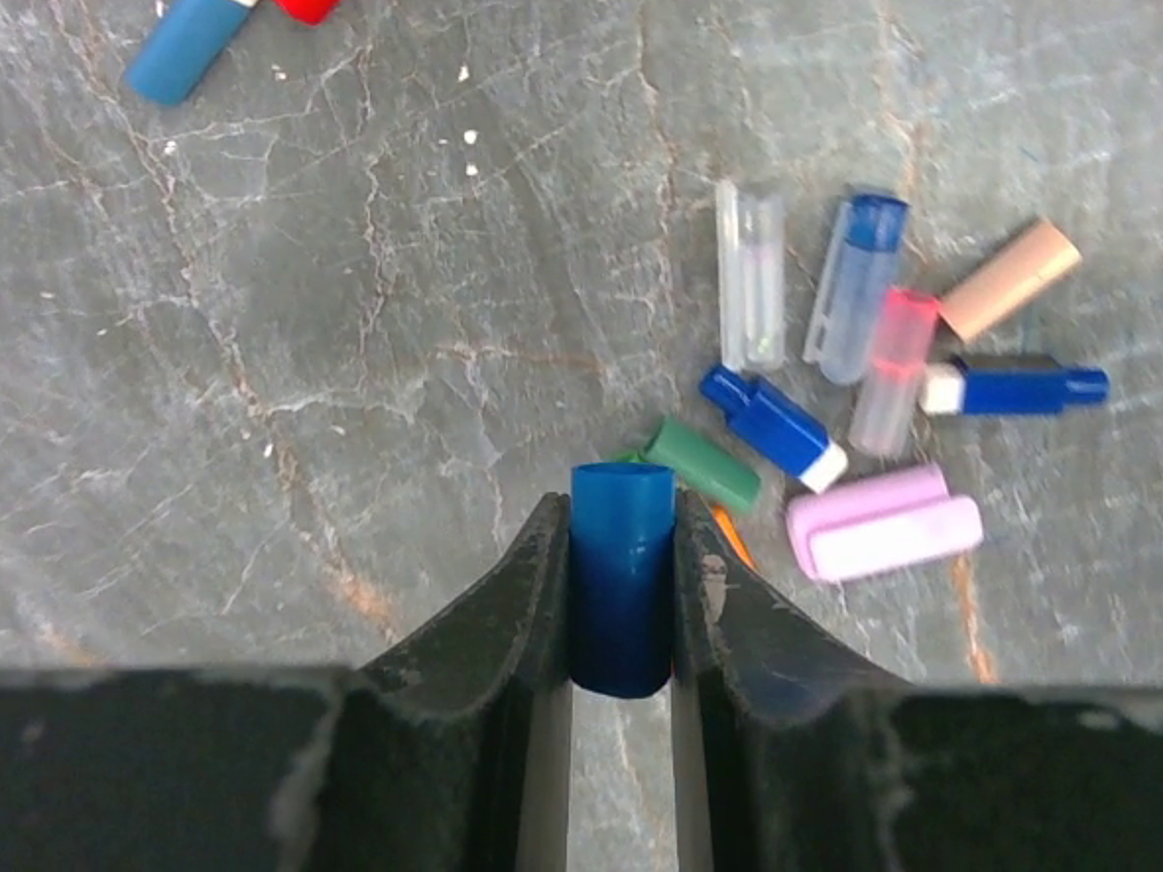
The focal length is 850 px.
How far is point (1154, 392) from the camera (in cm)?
20.5
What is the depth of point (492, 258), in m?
0.20
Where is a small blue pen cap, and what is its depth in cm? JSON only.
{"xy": [201, 20], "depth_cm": 18.0}
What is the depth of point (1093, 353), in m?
0.20
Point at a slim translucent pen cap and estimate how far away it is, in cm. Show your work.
Pixel: (746, 211)
Edges: (750, 189), (750, 369)
Span in the image = 369 − 189 = 180 px
Physical span ≈ 4.1 cm
Depth = focal length × physical span ÷ span in the image = 850 × 4.1 ÷ 180 = 19.4 cm
